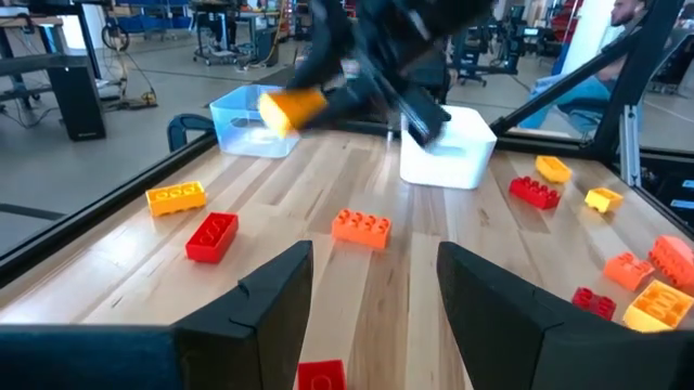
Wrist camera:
To line up with the gripper, the orange block @ [627, 270] must be moved to the left in this image.
The side of the image the red block @ [208, 244] must move toward to reach the small orange rectangular plastic brick @ [360, 228] is the right.
